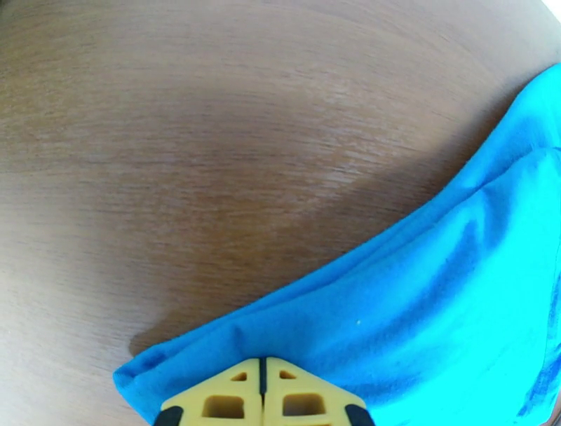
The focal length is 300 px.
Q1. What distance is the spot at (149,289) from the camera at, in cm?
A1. Maybe 9.0 cm.

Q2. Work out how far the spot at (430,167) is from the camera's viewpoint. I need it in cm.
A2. Approximately 9.7 cm.

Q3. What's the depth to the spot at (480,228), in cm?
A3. Maybe 9.3 cm.

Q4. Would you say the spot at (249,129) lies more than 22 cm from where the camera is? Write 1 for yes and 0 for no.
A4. 0

